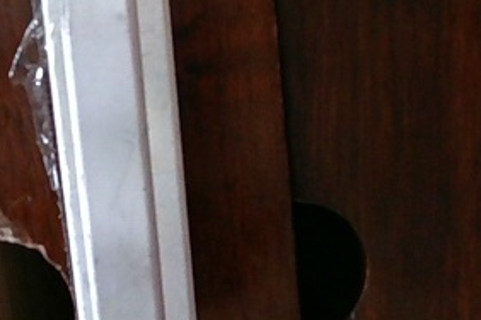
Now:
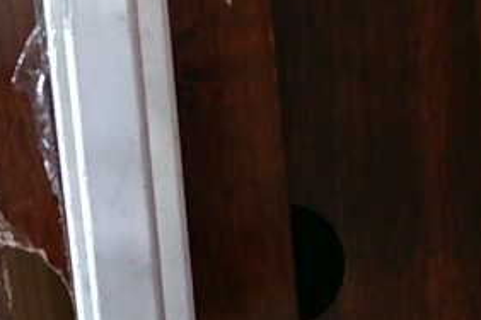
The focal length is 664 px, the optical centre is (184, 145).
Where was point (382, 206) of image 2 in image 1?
[409, 205]
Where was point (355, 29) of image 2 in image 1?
[382, 7]
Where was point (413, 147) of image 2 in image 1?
[445, 139]
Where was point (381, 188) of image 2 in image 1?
[408, 185]
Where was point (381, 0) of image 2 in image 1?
out of view
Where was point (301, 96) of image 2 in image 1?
[319, 82]
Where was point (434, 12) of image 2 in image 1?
out of view
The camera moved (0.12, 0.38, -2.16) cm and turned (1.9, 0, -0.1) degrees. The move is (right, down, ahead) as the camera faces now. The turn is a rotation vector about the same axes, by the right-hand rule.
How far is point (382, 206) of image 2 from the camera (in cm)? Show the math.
Same point in image 1: (409, 205)
Lens distortion: small
Without the rotation = (409, 205) rotated by (-1.9, 0, 0.1) degrees = (410, 228)
Shift in x = 410 - 382 = 28 px
Pixels from centre = 410 - 184 = 226 px
Depth = (focal length · move right - pixels from centre · move ahead) / shift = (664 · 0.12 - 226 · (-2.16)) / 28 = (79.68 - (-488.16)) / 28 = 567.84 / 28 = 20.3 cm
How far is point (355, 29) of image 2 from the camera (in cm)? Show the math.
Same point in image 1: (382, 7)
Lens distortion: small
Without the rotation = (382, 7) rotated by (-1.9, 0, 0.1) degrees = (381, 30)
Shift in x = 381 - 355 = 26 px
Pixels from centre = 381 - 184 = 197 px
Depth = (focal length · move right - pixels from centre · move ahead) / shift = (664 · 0.12 - 197 · (-2.16)) / 26 = (79.68 - (-425.52)) / 26 = 505.2 / 26 = 19.4 cm
